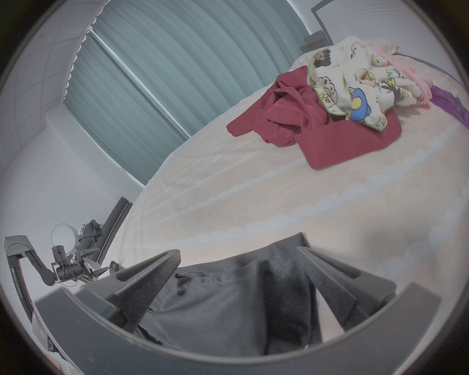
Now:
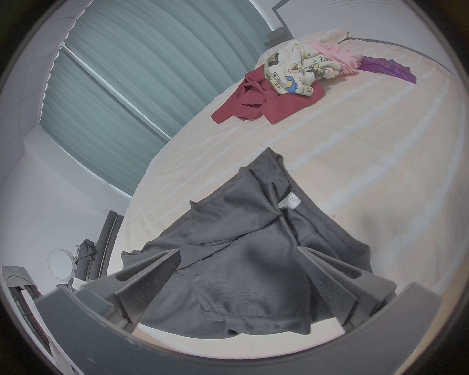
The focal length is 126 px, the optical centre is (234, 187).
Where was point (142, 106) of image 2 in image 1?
[164, 99]
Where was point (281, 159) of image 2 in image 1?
hidden
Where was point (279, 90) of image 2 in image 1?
[330, 108]
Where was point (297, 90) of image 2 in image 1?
[368, 118]
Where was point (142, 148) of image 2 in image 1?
[160, 141]
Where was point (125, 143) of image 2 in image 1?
[144, 135]
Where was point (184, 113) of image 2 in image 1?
[207, 112]
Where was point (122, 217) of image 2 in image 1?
[130, 205]
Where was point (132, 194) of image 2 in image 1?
[145, 184]
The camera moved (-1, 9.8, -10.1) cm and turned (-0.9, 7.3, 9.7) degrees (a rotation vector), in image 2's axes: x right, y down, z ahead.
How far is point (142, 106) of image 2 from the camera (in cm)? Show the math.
In image 1: (164, 99)
Lens distortion: too large to triangulate
Depth ~ 115.3 cm
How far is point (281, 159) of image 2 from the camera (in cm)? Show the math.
In image 1: hidden, so can't triangulate
Depth ~ 19.0 cm
